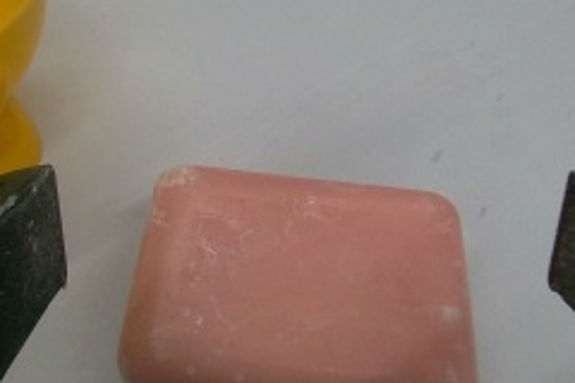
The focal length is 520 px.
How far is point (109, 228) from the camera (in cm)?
15.0
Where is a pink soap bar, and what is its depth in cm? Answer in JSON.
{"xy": [298, 307], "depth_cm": 11.0}
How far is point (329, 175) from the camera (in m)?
0.16
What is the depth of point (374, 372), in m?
0.10
